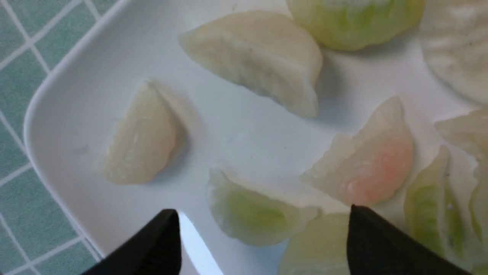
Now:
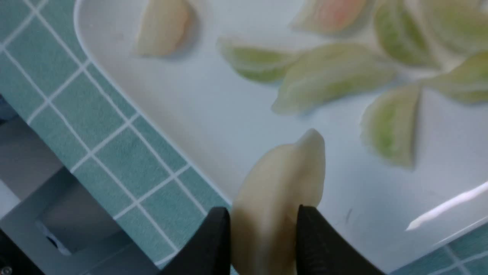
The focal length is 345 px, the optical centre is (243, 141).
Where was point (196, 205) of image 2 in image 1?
out of view
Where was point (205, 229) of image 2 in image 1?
on the gripper
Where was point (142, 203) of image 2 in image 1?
out of view
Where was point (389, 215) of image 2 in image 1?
out of view
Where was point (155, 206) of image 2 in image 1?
out of view
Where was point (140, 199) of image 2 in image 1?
out of view
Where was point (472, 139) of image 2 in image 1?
out of view
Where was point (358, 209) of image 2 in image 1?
out of view
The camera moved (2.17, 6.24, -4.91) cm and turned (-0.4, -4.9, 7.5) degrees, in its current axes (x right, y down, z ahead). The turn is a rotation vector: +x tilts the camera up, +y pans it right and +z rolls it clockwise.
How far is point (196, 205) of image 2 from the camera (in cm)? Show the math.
Same point in image 1: out of view, so can't triangulate
Estimated depth ≈ 27.7 cm
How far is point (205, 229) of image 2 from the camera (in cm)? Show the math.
Same point in image 1: it moves with the camera, so can't triangulate
Estimated depth ≈ 9.7 cm
